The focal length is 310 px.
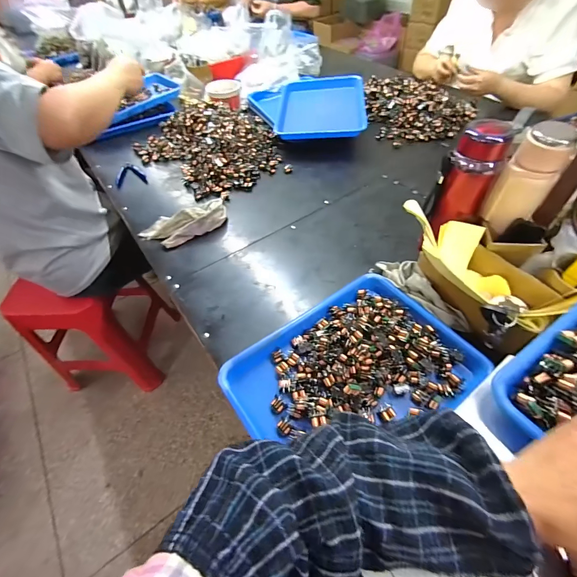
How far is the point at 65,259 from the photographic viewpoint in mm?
791

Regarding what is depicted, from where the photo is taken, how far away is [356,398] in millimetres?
430

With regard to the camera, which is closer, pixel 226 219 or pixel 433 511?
pixel 433 511

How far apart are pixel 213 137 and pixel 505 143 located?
680 mm

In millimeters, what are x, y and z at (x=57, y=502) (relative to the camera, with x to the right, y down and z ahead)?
(-749, 693, 1011)

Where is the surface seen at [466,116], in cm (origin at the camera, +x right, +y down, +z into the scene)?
(54.8, -53.0, 96.1)

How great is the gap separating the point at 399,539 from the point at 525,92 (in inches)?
48.16

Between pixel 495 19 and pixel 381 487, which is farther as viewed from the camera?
pixel 495 19

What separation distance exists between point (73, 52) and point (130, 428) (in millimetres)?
1975

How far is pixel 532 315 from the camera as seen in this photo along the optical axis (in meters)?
0.433

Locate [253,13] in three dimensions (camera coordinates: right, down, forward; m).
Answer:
(-0.195, -1.530, 1.718)

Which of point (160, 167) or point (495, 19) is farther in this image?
point (495, 19)

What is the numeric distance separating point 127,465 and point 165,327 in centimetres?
49.3

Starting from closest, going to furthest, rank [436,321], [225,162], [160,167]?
1. [436,321]
2. [225,162]
3. [160,167]

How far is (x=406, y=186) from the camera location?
78.7 cm

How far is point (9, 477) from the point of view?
106.6 cm

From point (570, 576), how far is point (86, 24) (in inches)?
83.26

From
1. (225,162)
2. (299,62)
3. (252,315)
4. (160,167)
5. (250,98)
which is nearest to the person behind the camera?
(252,315)

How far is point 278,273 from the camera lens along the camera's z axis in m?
0.619

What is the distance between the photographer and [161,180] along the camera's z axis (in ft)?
2.808

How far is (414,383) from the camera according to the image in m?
0.448

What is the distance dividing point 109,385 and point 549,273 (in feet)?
4.586

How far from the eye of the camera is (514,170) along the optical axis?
478 millimetres
